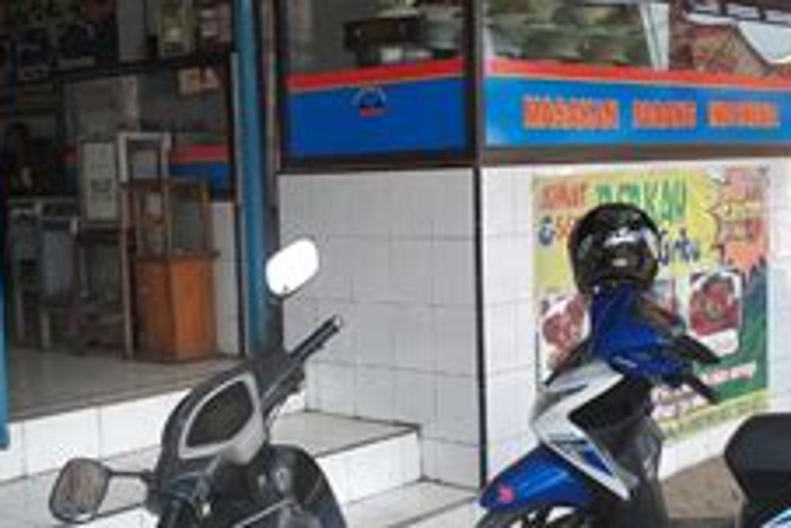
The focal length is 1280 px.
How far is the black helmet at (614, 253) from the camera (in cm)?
352.7
